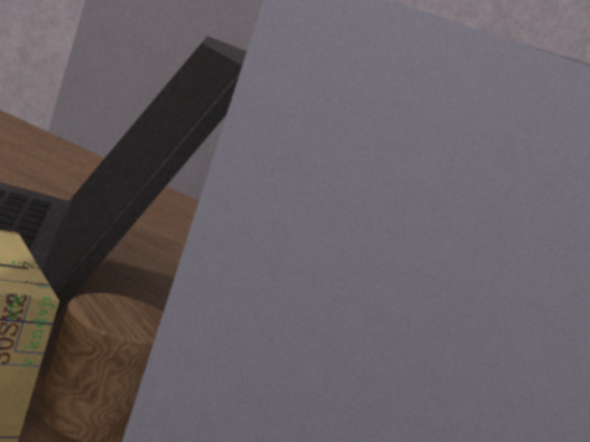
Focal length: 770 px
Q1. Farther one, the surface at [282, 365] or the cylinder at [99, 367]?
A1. The cylinder at [99, 367].

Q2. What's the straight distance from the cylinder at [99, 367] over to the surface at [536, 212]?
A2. Straight line: 217 mm.

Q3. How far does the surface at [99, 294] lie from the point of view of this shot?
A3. About 390 mm.

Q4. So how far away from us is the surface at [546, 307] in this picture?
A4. 223 mm from the camera.

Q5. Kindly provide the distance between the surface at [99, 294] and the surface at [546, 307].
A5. I'd say 239 mm.

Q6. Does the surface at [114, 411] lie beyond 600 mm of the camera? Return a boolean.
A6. False

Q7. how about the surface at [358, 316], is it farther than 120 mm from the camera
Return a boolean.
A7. True

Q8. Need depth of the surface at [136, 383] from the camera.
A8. It's 360 mm away.

